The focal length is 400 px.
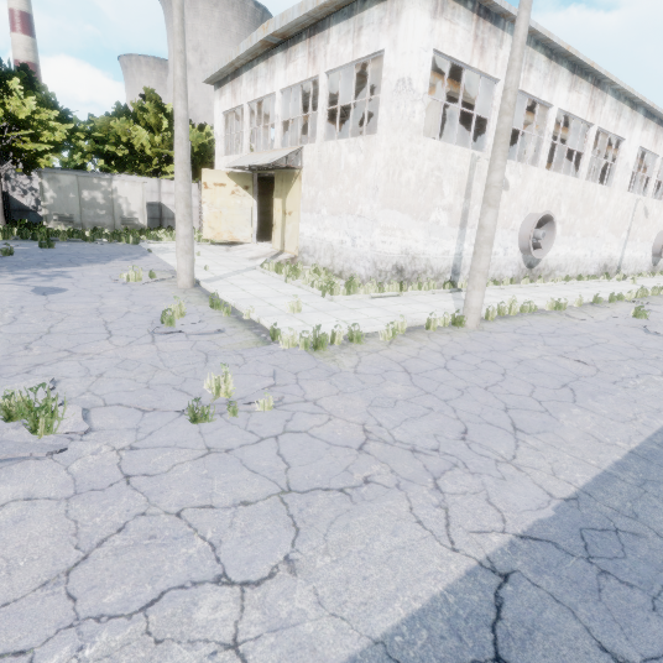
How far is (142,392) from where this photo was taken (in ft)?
19.0

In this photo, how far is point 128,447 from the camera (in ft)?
14.9

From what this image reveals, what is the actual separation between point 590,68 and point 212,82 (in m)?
21.8

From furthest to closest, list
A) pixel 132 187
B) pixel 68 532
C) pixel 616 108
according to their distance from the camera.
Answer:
pixel 132 187 > pixel 616 108 > pixel 68 532

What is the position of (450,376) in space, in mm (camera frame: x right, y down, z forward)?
(2188, 818, 7079)

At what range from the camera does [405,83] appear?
40.5ft

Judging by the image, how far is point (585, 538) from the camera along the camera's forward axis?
3.56 metres

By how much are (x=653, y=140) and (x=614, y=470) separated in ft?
92.8

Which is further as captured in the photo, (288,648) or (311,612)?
(311,612)

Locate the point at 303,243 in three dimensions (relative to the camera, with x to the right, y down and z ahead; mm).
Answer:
(-1249, -4165, 18647)

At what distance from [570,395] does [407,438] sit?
357 centimetres

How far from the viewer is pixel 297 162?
1836 centimetres

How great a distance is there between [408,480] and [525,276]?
58.2 feet

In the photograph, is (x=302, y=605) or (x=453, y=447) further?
(x=453, y=447)

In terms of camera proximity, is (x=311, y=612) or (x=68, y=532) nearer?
(x=311, y=612)

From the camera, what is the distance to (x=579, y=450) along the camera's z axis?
497 cm

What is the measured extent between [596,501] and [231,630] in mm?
3726

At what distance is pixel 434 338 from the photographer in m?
9.28

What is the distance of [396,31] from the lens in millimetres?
12404

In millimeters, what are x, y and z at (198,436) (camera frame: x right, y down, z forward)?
(-1557, 1235, 4834)

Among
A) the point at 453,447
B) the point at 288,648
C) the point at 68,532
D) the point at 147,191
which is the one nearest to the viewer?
the point at 288,648

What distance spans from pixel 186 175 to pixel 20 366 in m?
7.21

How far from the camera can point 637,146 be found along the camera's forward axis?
2208cm
